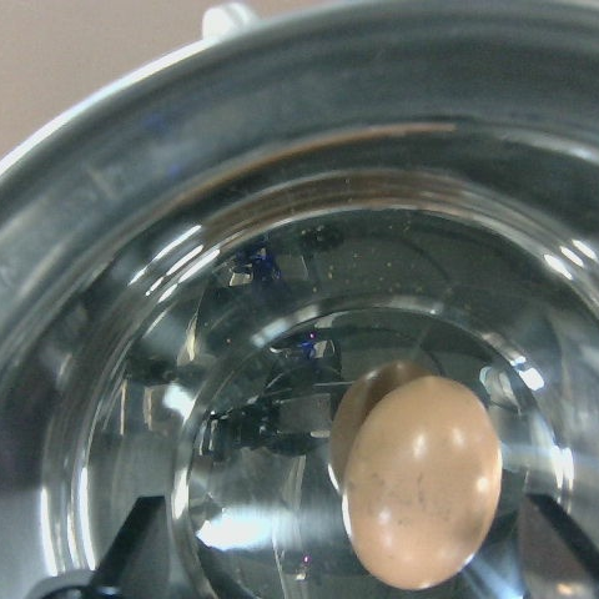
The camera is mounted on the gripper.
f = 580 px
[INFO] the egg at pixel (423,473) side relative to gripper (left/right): Right
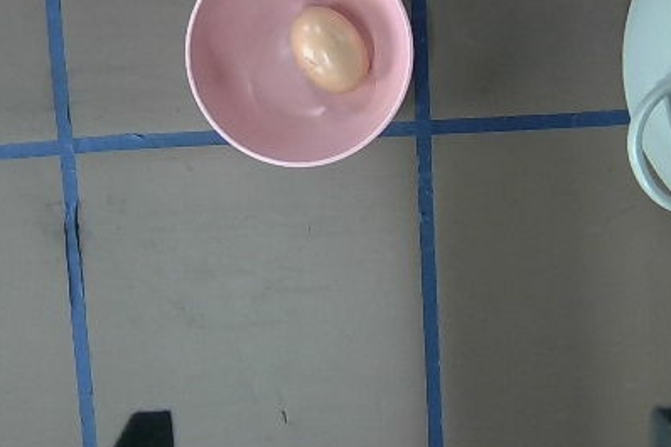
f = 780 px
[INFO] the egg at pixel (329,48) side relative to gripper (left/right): Left
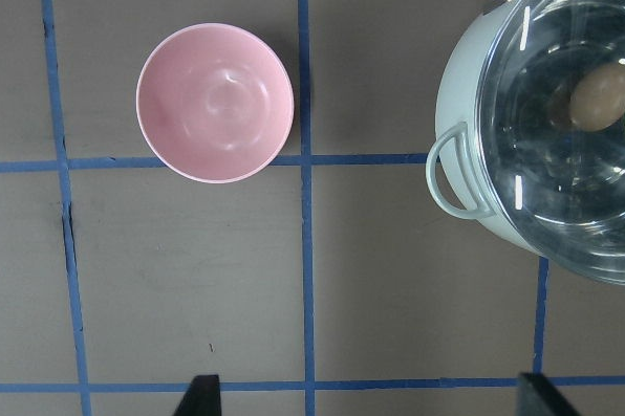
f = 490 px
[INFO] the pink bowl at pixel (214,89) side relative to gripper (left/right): Left
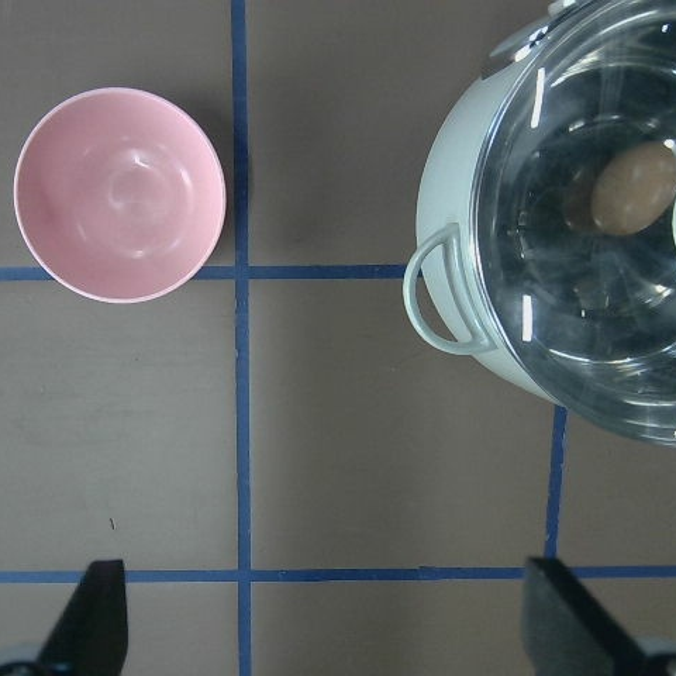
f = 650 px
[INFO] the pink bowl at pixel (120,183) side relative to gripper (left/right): Left
